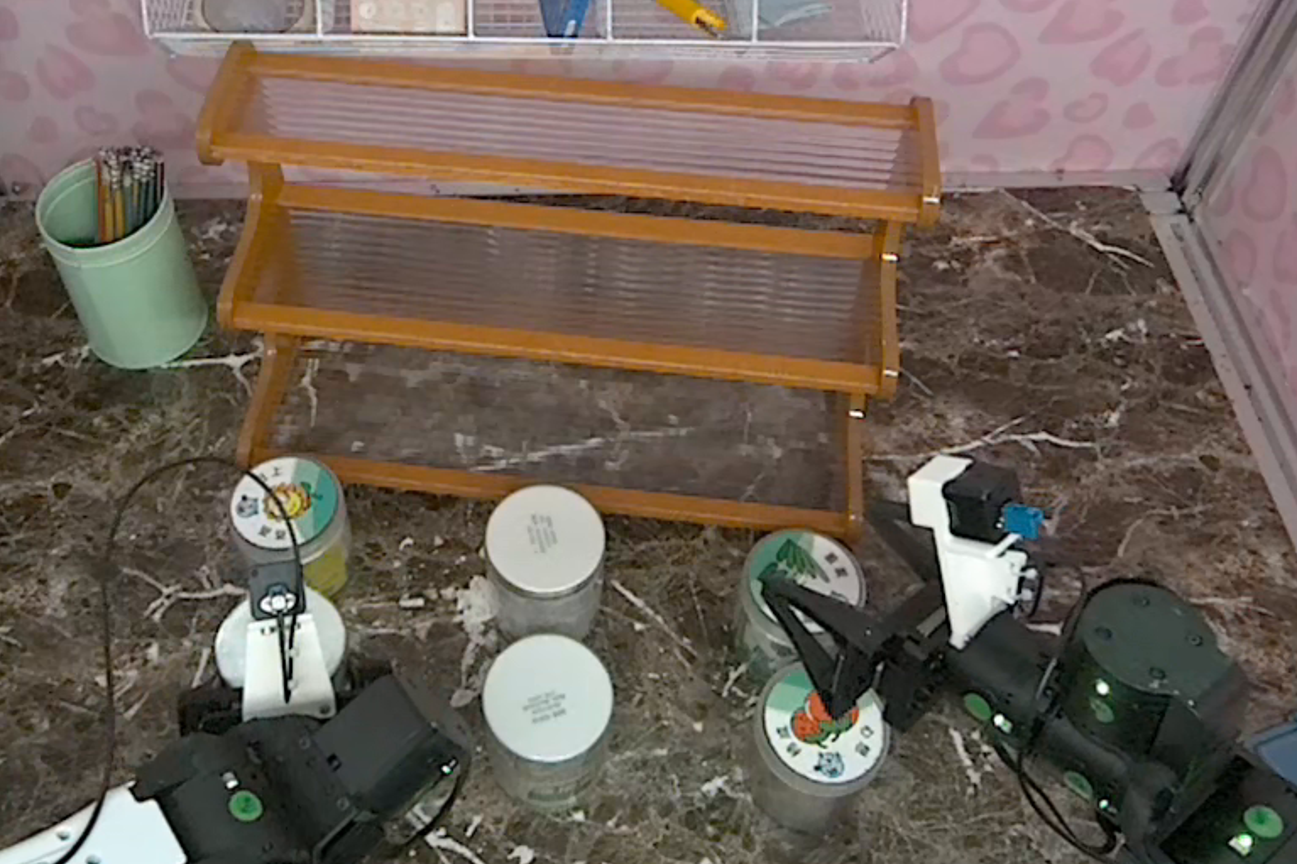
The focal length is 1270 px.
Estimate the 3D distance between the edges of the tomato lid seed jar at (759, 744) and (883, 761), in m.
0.078
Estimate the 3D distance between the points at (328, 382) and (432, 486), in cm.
15.0
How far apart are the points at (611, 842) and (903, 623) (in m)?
0.311
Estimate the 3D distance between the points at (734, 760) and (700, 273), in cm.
44.5
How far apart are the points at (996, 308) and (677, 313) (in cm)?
28.7
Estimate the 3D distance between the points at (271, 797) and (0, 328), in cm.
67.5
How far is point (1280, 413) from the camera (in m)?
1.109
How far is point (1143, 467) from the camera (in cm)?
102.7
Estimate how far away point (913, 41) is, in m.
1.154
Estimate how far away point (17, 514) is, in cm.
101.4
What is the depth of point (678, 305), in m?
1.146
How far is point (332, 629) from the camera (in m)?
0.826
